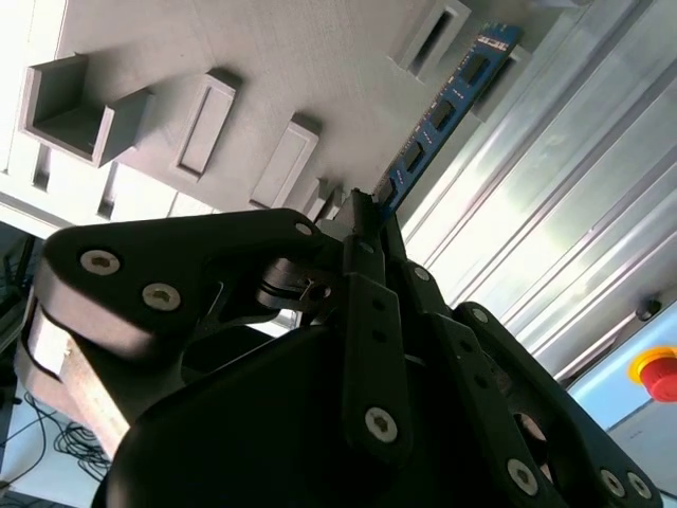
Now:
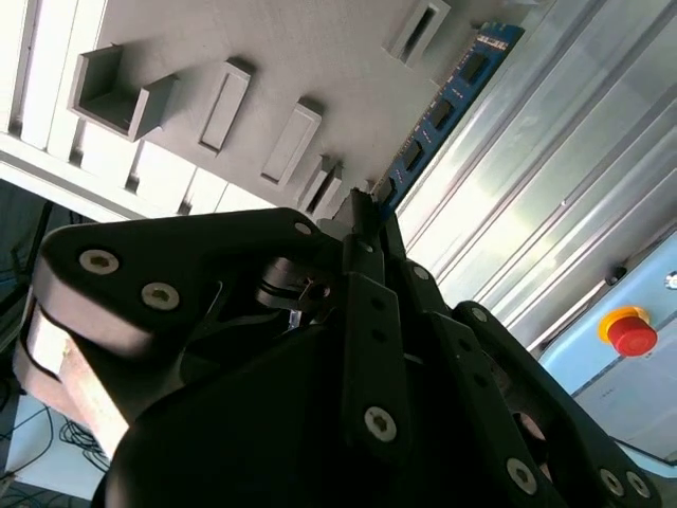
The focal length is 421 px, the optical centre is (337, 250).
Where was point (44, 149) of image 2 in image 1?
[5, 171]
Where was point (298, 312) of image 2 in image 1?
moved
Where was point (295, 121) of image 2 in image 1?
[288, 141]
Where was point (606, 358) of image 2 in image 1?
[638, 400]
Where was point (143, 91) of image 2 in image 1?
[107, 109]
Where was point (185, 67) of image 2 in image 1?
[160, 80]
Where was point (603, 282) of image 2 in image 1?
[634, 314]
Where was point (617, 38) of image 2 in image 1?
[662, 45]
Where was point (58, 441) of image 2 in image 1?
[53, 452]
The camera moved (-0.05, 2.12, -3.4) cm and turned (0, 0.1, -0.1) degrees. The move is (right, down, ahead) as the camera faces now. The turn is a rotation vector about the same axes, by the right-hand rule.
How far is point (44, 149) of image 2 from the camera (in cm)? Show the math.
Match in image 1: (5, 171)
Lens distortion: small
With the camera's turn undone = (5, 171) rotated by (0, -0.1, 0.1) degrees = (4, 170)
Shift in x = 4 − 44 = -40 px
Pixels from centre = 4 − 337 = -333 px
Depth = (focal length × move right − pixels from centre × move ahead) / shift = (421 × (-0.05) − (-333) × (-3.4)) / (-40) = (-21.05 − 1132.2) / (-40) = -1153.25 / (-40) = 28.8 cm
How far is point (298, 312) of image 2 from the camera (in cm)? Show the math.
Match in image 1: it moved, so can't triangulate
Depth ≈ 11.6 cm
